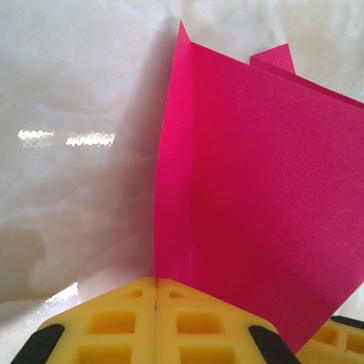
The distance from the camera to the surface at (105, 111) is 9.2 centimetres.
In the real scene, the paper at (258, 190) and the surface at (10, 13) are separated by 8.8 centimetres, point to point.
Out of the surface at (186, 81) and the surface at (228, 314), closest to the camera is the surface at (228, 314).
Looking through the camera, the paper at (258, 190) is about 10.3 centimetres away.
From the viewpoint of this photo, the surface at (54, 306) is 9.4 centimetres away.
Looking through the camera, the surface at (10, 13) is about 7.1 centimetres away.
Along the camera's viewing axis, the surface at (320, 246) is 9.9 centimetres out.
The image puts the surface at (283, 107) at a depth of 9.5 centimetres.
